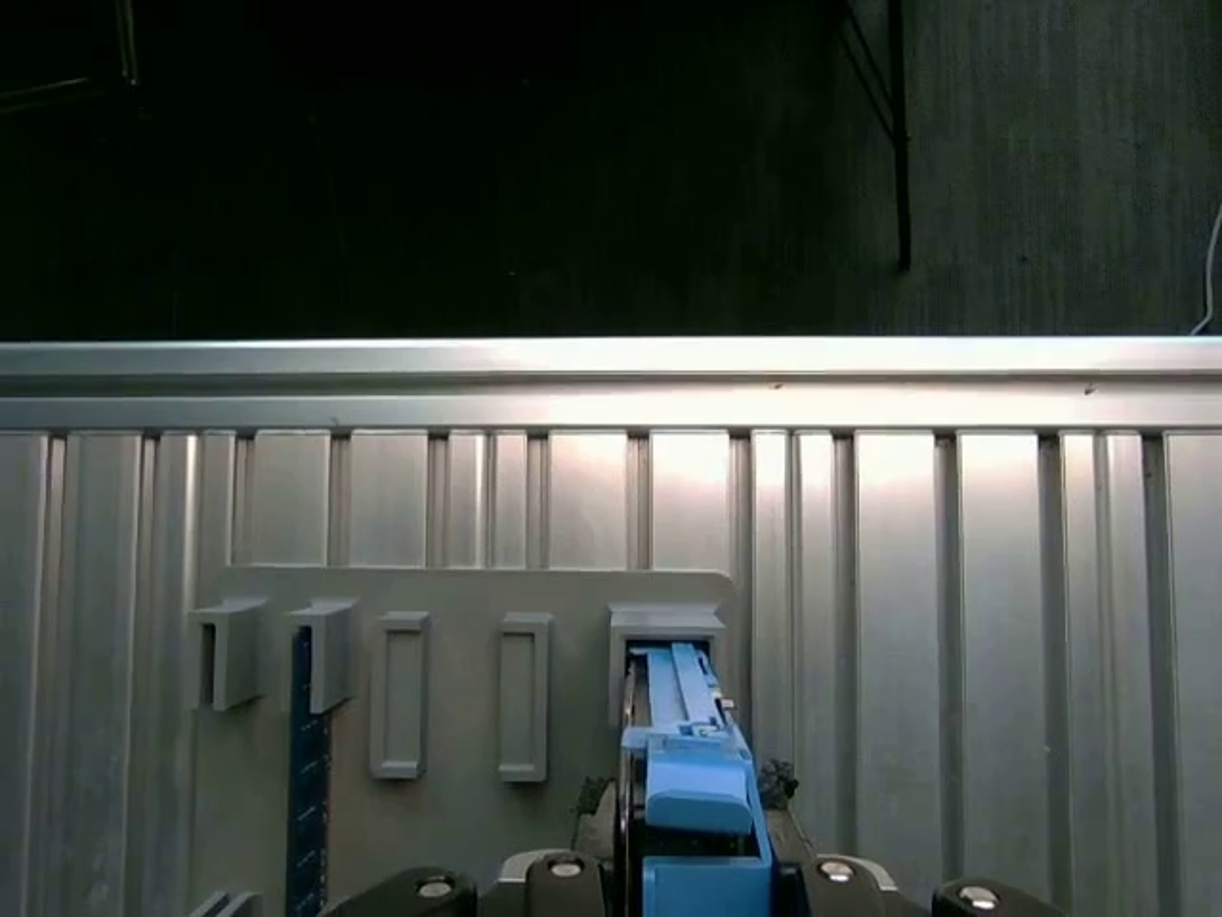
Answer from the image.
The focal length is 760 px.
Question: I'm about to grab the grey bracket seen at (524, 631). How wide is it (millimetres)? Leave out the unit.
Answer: 18

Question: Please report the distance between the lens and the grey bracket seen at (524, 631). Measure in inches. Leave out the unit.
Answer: 10.9

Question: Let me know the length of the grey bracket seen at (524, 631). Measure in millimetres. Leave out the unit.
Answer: 60

